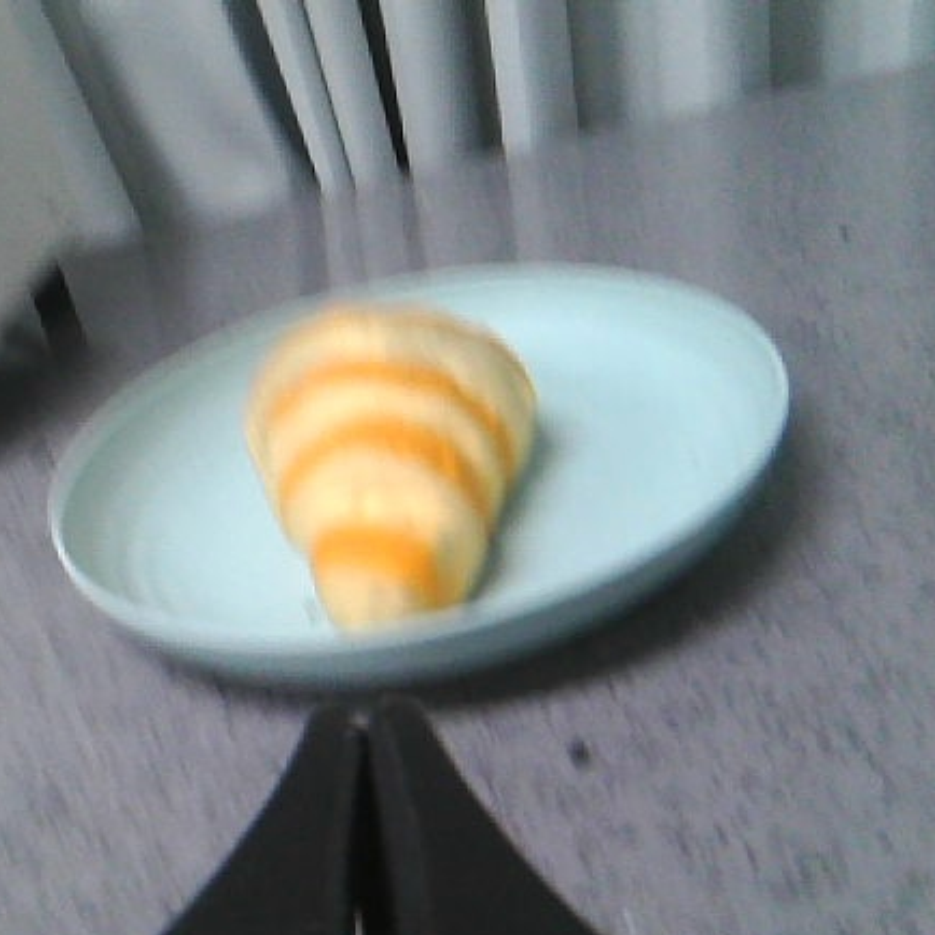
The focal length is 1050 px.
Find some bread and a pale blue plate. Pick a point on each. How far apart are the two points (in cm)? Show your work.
Bread: at (391, 419), depth ≈ 26.2 cm
Pale blue plate: at (662, 388), depth ≈ 31.8 cm
Offset across the image ≈ 8.4 cm
Depth offset = 31.8 - 26.2 = 5.6 cm
Straight-line distance = √(offset across the image² + depth offset²) = √(8.4² + 5.6²) = 10.1 cm
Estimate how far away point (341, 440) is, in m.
0.262
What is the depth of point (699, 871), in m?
0.181
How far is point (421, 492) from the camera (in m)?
0.247
